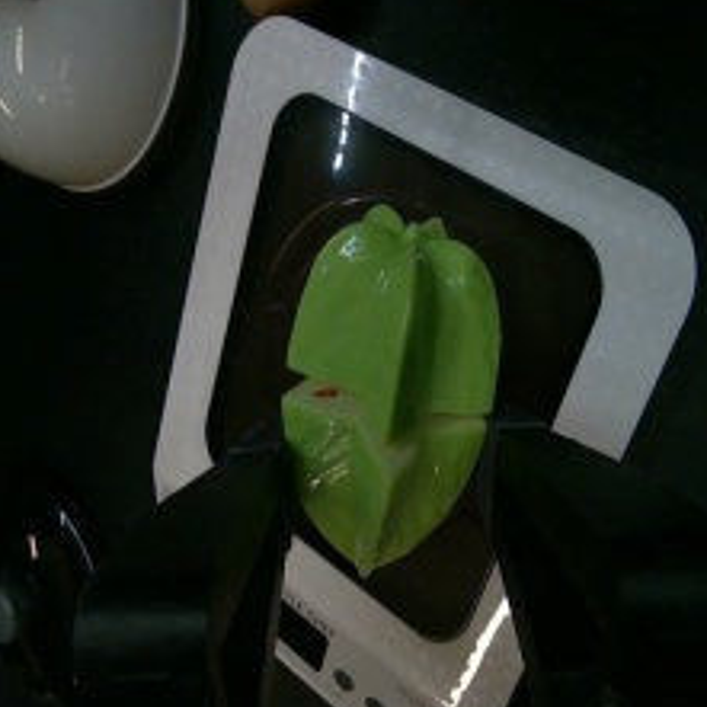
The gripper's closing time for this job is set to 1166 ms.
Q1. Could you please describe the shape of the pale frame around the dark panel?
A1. A rectangle with rounded corners.

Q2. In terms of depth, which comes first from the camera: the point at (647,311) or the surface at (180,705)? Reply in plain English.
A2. The surface at (180,705), it seems.

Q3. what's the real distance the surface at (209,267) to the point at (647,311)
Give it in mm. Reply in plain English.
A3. It comes to 144 mm.

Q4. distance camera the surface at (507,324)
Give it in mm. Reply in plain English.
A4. Depth: 155 mm.

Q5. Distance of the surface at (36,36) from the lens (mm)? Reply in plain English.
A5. Roughly 171 mm.

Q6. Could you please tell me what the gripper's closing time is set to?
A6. 1166 ms.

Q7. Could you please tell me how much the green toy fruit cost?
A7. Sorry, the photo can't show that.

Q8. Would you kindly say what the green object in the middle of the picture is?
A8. A toy star fruit.

